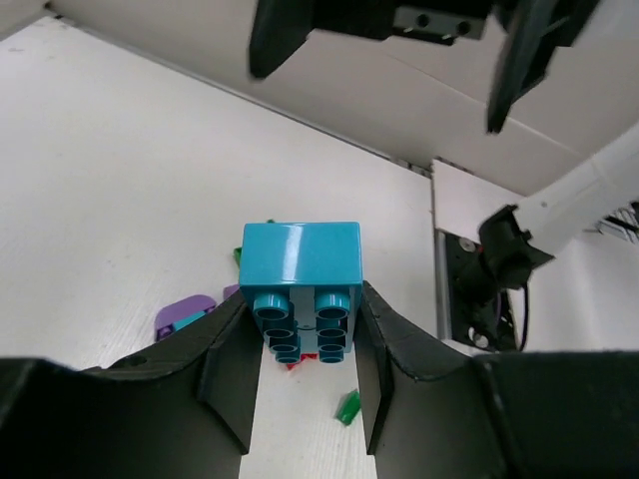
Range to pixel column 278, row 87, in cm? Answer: approximately 71.4 centimetres
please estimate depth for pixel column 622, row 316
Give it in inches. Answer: approximately 27.7 inches
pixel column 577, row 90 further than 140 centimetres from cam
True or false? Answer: false
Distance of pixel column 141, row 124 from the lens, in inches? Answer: approximately 21.6 inches
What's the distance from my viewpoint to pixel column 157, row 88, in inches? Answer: approximately 23.8 inches
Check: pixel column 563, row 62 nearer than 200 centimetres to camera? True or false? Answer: true
